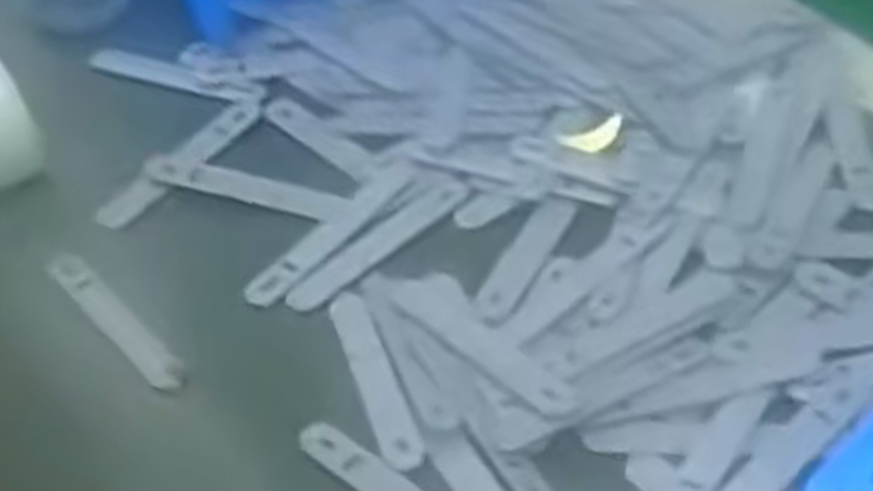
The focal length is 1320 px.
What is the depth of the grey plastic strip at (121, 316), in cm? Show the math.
Opposite edges: (55, 255), (179, 388)
Real size: about 7.1 cm
Apparent size = sqrt((179 - 55)^2 + (388 - 255)^2) = 182 px
Distance = focal length * real size / apparent size = 1320 * 7.1 / 182 = 51.5 cm
